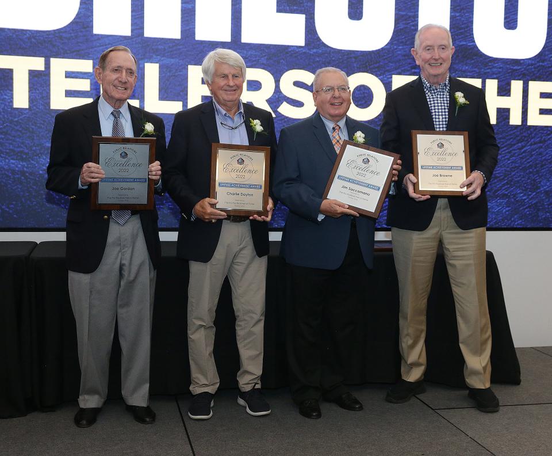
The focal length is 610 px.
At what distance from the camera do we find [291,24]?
156 inches

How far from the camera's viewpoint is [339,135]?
3002 millimetres

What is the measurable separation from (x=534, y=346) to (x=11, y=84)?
4002 mm

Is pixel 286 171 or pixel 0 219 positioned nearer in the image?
pixel 286 171

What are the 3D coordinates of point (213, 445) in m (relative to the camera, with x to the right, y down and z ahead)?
(-0.28, 0.96, 2.67)

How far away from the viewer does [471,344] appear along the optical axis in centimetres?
315

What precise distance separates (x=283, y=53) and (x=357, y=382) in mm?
2133

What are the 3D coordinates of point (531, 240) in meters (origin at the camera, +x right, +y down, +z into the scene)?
(1.87, 0.09, 4.44)

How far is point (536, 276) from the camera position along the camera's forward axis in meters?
4.50

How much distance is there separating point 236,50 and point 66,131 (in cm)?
154

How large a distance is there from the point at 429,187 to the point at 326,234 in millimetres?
542

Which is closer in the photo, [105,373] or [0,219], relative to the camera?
[105,373]

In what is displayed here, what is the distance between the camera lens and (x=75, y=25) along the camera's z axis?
3.65 metres

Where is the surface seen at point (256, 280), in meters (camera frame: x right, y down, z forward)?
(-0.09, 0.26, 2.98)

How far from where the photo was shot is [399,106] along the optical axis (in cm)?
310

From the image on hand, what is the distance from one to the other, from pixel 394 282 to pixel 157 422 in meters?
1.50

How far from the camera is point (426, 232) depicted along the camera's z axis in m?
3.08

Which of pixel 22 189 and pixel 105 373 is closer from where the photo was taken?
pixel 105 373

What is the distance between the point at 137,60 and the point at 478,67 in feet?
7.70

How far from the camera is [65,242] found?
355cm

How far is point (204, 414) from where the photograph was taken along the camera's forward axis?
2.94 m
